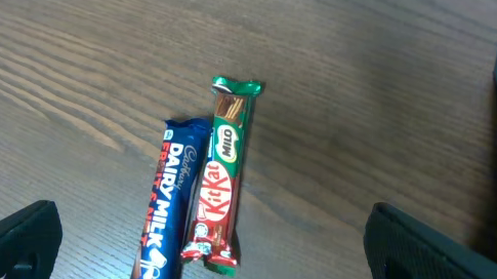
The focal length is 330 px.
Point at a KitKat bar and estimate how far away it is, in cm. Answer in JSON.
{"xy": [208, 246], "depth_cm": 22.8}
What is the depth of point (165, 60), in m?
0.298
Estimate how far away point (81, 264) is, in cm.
24.7
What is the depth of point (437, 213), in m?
0.235
